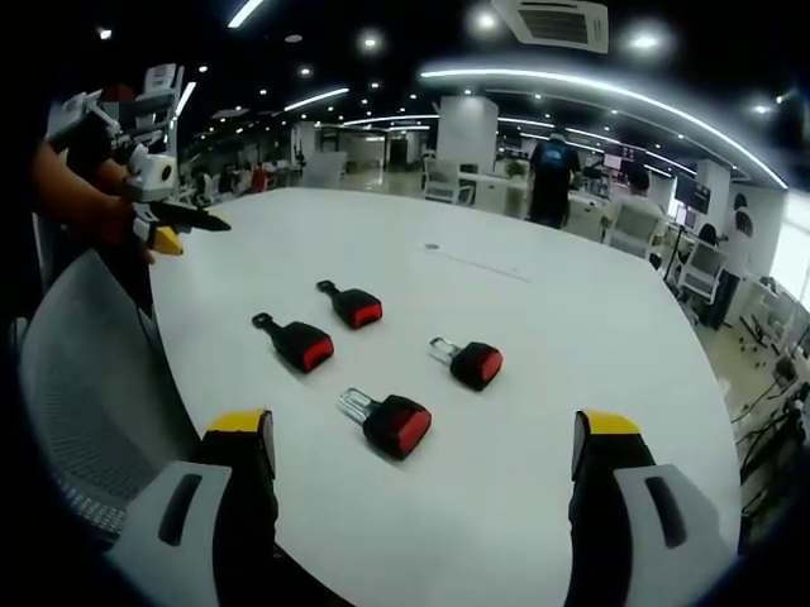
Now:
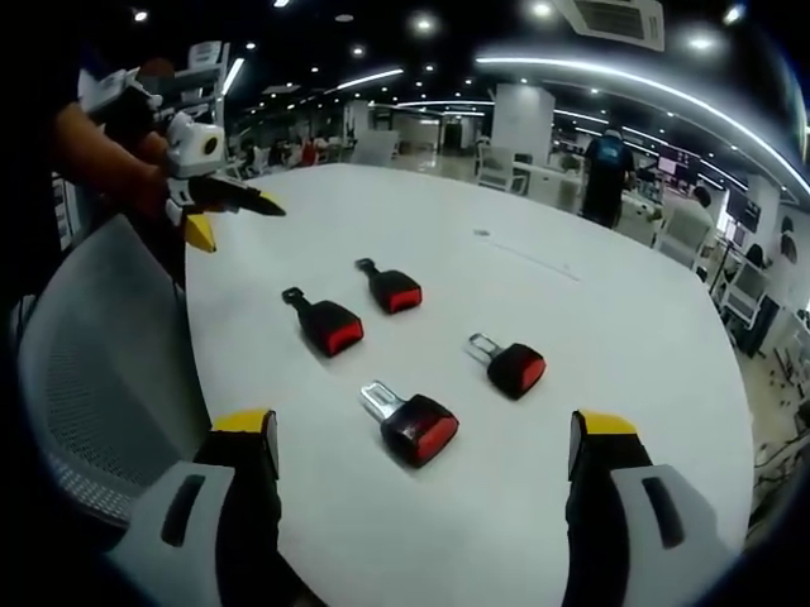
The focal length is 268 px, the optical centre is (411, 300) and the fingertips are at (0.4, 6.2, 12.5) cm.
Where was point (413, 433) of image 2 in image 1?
[392, 428]
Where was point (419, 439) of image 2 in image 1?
[399, 432]
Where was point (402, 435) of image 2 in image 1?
[382, 431]
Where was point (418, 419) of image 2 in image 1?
[395, 415]
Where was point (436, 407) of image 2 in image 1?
[409, 404]
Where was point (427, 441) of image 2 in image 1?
[406, 434]
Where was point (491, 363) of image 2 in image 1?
[452, 362]
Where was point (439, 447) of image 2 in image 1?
[418, 437]
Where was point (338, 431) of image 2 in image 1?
[322, 436]
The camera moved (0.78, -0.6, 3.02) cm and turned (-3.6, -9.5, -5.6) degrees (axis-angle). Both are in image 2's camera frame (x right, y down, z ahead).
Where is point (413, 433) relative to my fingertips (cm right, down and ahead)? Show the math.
Same point in image 1: (392, 428)
Lens distortion: small
With the camera's turn undone = (392, 428) rotated by (3.6, 9.5, 5.6) degrees = (425, 407)
Shift in y = 407 - 433 = -26 px
Pixels from centre = 407 - 300 = 107 px
Depth = (focal length * move down - pixels from centre * move ahead) / shift = (268 * (-0.6) - 107 * 3.02) / (-26) = (-160.8 - 323.14) / (-26) = -483.94 / (-26) = 18.6 cm
Right of the camera ≈ 0.1 cm
Down from the camera ≈ 10.1 cm
Offset = (right, down, depth) - fingertips = (0.1, 10.1, 18.6) - (0.4, 6.2, 12.5) = (-0.3, 3.9, 6.1) cm
If I closed now, would that point be between the fingertips? no
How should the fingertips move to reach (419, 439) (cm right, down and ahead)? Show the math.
Same point in image 1: (399, 432)
Lens distortion: small
With the camera's turn undone = (399, 432) rotated by (3.6, 9.5, 5.6) degrees = (432, 412)
Shift in y = 412 - 439 = -27 px
Pixels from centre = 412 - 300 = 112 px
Depth = (focal length * move down - pixels from centre * move ahead) / shift = (268 * (-0.6) - 112 * 3.02) / (-27) = (-160.8 - 338.24) / (-27) = -499.04 / (-27) = 18.5 cm
Right of the camera ≈ 0.6 cm
Down from the camera ≈ 10.7 cm
Offset = (right, down, depth) - fingertips = (0.6, 10.7, 18.5) - (0.4, 6.2, 12.5) = (0.2, 4.5, 6.0) cm
If I closed now, would that point be between the fingertips? no
